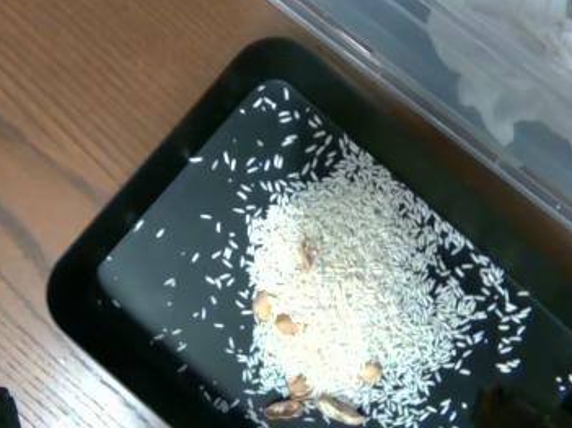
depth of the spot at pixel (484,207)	0.29 m.
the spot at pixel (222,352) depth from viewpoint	0.30 m.
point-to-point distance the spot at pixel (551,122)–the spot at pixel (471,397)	0.16 m.
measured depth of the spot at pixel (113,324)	0.29 m.
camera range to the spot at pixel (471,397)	0.30 m.
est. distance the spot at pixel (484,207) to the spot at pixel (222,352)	0.16 m.
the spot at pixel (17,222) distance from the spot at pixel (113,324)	0.08 m.
